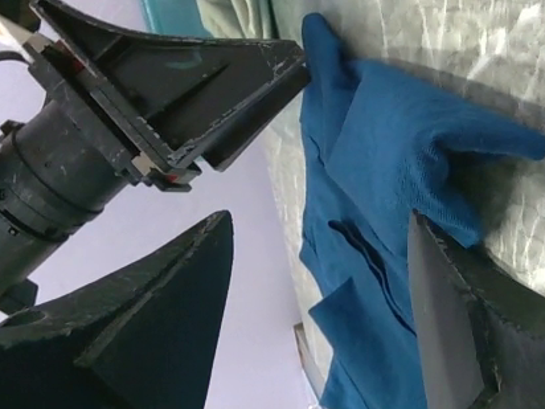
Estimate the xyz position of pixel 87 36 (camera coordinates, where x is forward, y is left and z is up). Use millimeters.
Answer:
(248, 86, 79)

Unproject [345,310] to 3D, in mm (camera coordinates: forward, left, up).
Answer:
(347, -49, -69)

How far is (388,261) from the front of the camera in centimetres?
26.8

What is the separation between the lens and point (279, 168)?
525 mm

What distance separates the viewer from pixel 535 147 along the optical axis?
12.8 centimetres

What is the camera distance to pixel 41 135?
0.261m

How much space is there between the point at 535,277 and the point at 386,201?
0.171 feet

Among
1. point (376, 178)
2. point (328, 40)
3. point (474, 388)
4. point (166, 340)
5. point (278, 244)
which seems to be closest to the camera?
point (474, 388)

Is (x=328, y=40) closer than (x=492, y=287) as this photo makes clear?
No

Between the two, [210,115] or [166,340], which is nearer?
[166,340]

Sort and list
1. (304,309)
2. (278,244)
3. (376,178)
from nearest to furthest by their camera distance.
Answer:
(376,178)
(304,309)
(278,244)

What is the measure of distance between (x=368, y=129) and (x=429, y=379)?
0.313 ft

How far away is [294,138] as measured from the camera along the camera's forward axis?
0.423 metres

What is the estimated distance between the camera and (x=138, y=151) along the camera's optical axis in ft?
0.809

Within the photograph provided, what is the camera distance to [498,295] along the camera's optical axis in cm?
8.4

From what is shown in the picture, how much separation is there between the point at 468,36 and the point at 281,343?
2.195 ft

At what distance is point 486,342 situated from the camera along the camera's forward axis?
69 millimetres

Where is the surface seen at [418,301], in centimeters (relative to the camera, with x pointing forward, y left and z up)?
(12.5, -3.5, -2.3)

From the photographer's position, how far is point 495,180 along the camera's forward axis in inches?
6.27

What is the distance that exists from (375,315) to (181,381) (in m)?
0.225

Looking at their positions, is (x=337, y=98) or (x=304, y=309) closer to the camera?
(x=337, y=98)

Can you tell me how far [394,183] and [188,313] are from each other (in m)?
0.081

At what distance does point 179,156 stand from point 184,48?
0.055 meters
